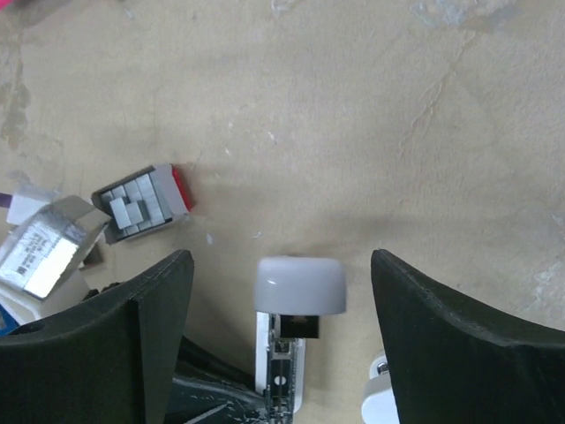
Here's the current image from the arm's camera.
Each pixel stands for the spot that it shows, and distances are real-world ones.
Euclidean distance pixel 444,375 to pixel 250,405 - 17.4 cm.
Euclidean distance pixel 142,402 to pixel 150,368 - 0.9 cm.
Euclidean distance pixel 147,344 to pixel 230,215 - 14.7 cm.
distance from camera to pixel 230,215 - 24.4 cm.
pixel 333,173 depth - 21.0 cm.
pixel 147,344 camera range - 10.1 cm.
camera depth of pixel 142,402 - 9.8 cm.
pixel 250,405 camera distance - 22.6 cm.
